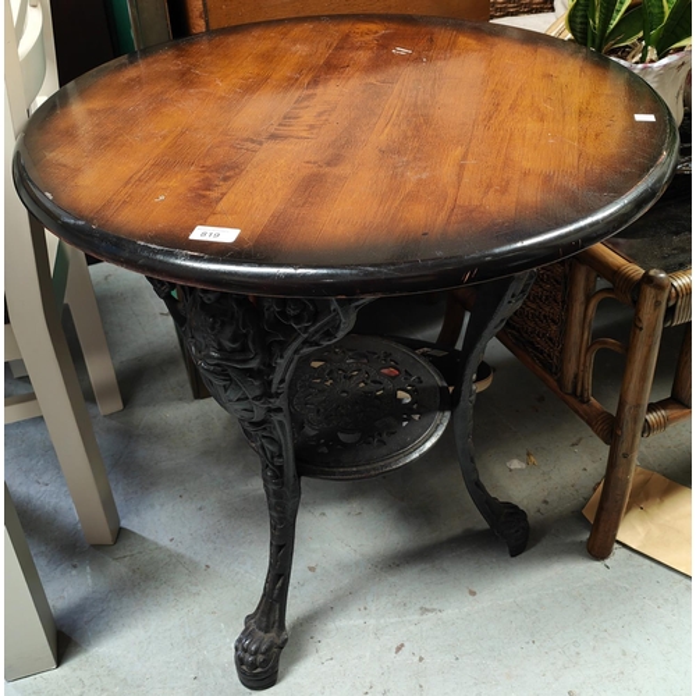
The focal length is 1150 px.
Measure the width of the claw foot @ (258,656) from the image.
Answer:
~0.06 m
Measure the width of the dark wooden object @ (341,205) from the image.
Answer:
~0.73 m
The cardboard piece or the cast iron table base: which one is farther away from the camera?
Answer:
The cardboard piece
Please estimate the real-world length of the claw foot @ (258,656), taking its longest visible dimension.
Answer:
~0.10 m
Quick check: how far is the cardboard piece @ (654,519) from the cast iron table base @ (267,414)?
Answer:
~0.70 m
